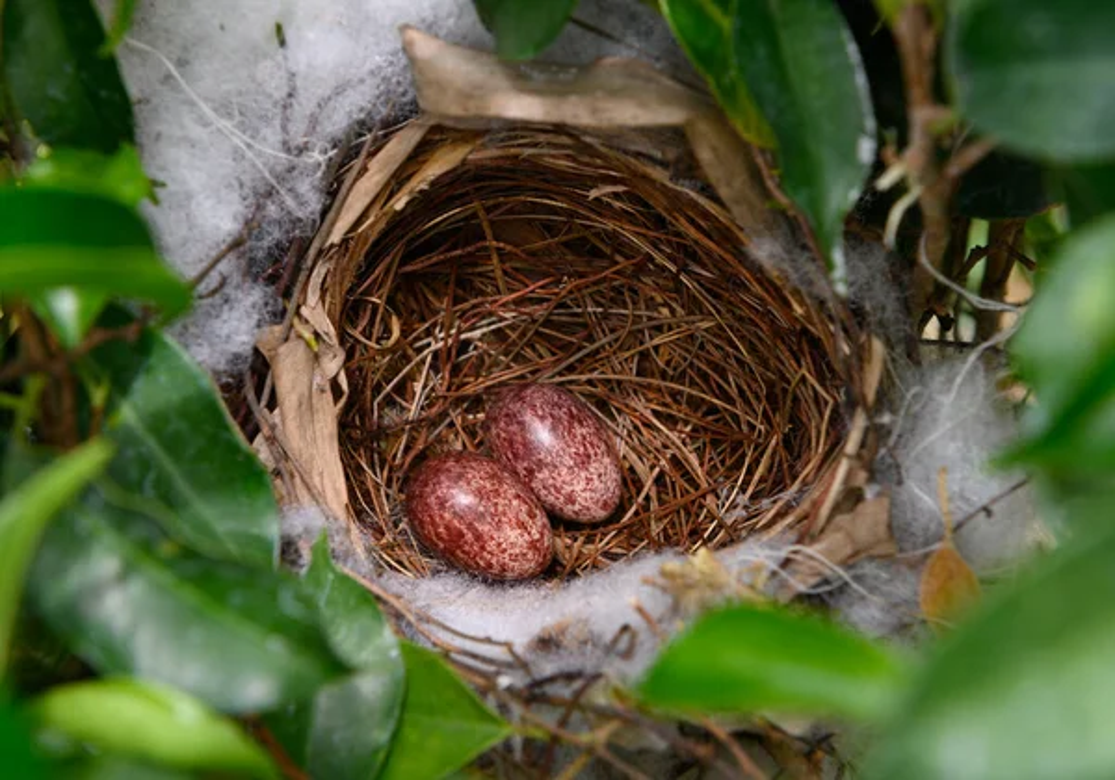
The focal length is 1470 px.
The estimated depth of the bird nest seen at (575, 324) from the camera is 23.6 centimetres.
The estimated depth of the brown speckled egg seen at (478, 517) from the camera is 21.5 centimetres.
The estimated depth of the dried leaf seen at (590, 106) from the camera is 17.4 centimetres.
